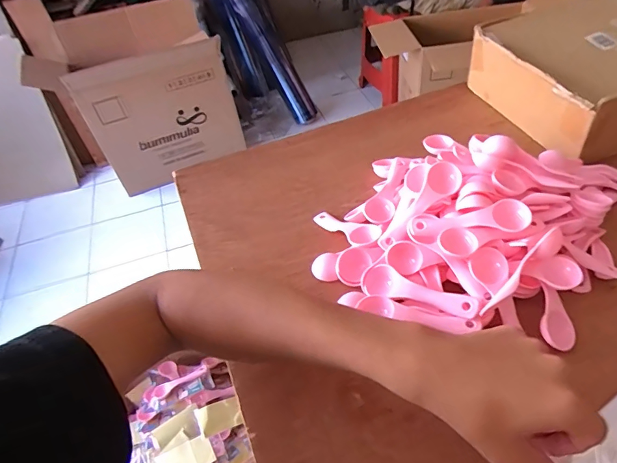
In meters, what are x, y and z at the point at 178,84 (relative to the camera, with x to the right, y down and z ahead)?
(-0.616, -0.704, 2.131)

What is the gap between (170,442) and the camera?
0.939 m

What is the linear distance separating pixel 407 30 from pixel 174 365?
227.8cm

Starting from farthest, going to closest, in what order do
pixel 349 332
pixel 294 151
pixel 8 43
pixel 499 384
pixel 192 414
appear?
pixel 8 43 → pixel 192 414 → pixel 294 151 → pixel 349 332 → pixel 499 384

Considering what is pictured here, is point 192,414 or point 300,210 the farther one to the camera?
point 192,414

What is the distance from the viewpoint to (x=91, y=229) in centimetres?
245.6

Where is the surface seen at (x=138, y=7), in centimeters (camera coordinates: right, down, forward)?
(-88.3, -117.3, 234.3)

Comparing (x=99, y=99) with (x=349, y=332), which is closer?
(x=349, y=332)

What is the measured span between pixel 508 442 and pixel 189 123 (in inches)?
89.58

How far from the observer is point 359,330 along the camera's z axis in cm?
31.6

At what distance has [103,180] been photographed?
104.92 inches

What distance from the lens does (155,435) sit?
95.6cm

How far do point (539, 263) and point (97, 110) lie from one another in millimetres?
2173

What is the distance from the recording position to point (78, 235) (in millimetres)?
2454

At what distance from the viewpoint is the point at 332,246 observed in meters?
0.507

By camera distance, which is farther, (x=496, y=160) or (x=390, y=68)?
(x=390, y=68)

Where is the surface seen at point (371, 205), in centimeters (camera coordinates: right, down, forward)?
(7.6, -3.2, 51.1)

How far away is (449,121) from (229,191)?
1.200 ft

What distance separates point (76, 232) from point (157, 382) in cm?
168.6

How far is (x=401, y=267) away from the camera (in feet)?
1.436

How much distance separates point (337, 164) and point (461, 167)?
7.88 inches

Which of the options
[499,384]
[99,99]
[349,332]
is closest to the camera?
[499,384]

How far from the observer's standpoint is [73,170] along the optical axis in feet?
8.664
